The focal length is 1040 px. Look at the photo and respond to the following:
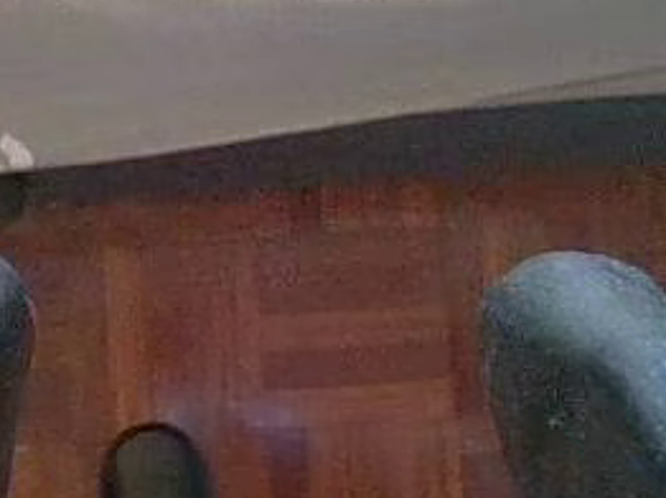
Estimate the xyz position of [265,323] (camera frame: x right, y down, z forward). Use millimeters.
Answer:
(-48, 51, 695)

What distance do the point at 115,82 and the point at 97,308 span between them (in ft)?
1.240

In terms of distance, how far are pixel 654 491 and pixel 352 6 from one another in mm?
245

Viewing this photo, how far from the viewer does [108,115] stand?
1.135ft

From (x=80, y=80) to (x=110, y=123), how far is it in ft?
0.107

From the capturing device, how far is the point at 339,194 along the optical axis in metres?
0.700

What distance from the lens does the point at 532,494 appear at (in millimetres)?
99

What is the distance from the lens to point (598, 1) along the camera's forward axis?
1.029 feet

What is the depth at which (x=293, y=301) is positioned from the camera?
2.286ft

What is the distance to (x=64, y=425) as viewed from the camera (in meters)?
0.681

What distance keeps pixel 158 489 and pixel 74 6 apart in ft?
1.417

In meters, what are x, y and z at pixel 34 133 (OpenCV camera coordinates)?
(-0.106, -0.041, 0.350)

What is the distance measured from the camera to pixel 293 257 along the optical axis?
0.697 metres

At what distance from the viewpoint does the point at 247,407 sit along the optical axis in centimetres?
69.7

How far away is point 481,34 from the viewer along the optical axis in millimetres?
322

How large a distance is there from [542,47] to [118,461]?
437mm

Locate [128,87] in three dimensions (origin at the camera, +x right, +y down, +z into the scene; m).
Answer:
(-0.068, -0.053, 0.329)

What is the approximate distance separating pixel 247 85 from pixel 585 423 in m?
0.265
